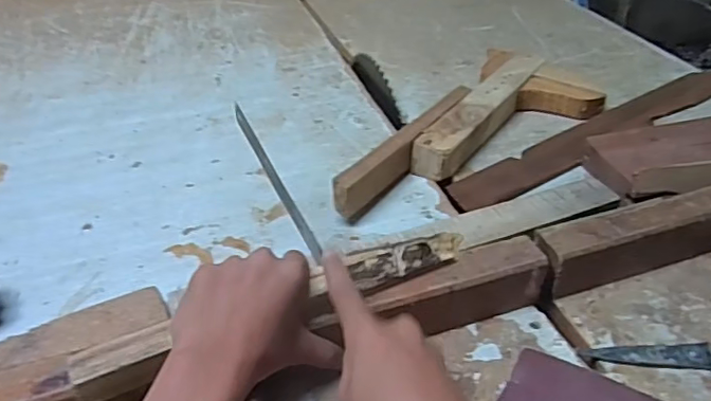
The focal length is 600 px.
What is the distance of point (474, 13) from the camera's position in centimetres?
100.9

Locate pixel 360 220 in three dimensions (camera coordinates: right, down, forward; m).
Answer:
(0.005, 0.019, 0.567)

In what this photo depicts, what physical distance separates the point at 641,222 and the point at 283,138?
39.1 centimetres

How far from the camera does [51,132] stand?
0.709m

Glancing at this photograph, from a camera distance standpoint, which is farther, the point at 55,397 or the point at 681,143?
the point at 681,143

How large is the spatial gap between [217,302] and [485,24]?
758mm

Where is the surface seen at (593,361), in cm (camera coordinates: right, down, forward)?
(17.3, 11.7, 43.3)

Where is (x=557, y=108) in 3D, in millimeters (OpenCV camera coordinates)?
(241, -110, 710)

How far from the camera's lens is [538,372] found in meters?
0.413

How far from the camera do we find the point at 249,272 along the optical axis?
36.9 centimetres

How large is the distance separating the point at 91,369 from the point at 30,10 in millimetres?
889

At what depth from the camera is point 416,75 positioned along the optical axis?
82.0cm

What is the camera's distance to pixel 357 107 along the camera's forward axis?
29.18 inches

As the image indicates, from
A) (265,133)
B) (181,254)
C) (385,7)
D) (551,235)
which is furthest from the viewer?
(385,7)

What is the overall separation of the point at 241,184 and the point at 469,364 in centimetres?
30.4

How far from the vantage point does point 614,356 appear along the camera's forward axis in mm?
427

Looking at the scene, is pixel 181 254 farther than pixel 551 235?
Yes

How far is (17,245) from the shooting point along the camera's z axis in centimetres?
54.6

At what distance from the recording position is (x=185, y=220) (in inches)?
22.60

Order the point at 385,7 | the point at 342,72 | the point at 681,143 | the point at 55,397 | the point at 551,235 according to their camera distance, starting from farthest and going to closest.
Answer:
the point at 385,7 > the point at 342,72 > the point at 681,143 > the point at 551,235 > the point at 55,397

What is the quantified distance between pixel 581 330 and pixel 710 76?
510mm

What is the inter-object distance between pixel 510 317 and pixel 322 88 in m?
0.436

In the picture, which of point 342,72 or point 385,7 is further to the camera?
point 385,7
